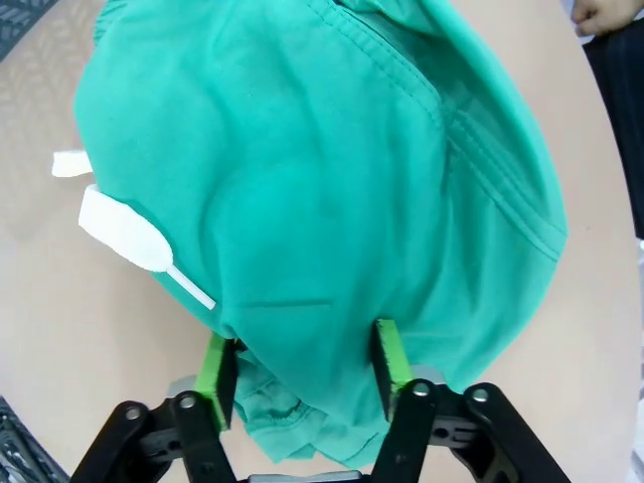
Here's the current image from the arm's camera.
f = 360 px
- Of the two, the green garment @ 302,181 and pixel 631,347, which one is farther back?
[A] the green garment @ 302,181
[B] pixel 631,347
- B
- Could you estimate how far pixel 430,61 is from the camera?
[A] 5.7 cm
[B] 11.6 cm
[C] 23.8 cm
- B
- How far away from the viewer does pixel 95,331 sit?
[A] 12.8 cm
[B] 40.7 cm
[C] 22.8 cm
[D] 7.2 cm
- C
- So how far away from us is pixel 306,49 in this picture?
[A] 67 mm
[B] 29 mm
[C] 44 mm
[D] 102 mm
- D
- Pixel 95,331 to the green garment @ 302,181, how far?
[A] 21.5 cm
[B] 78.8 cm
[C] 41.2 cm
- A
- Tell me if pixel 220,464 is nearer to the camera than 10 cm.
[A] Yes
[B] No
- A
